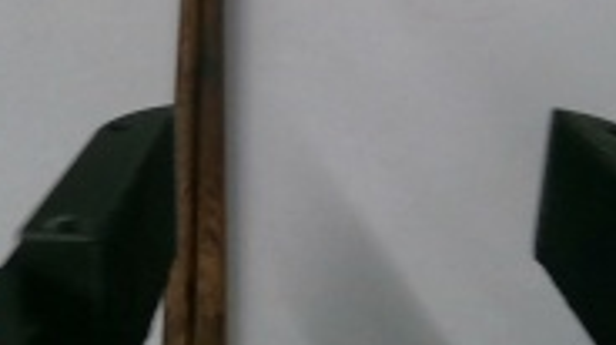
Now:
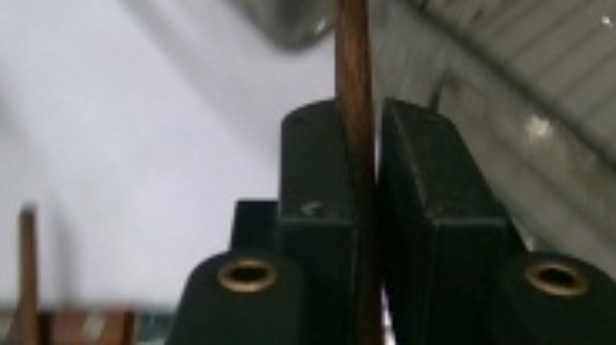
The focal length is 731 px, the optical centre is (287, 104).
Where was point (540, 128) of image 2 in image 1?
out of view
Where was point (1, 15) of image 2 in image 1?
out of view
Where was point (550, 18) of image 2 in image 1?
out of view
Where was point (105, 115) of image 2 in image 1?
out of view
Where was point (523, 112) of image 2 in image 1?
out of view
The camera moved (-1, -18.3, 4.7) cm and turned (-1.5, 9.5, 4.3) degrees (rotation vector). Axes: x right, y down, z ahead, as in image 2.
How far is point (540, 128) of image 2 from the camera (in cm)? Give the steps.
Match in image 1: out of view, so can't triangulate
Estimated depth ≈ 14.8 cm
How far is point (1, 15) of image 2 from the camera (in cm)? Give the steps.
Match in image 1: out of view, so can't triangulate
Estimated depth ≈ 27.7 cm
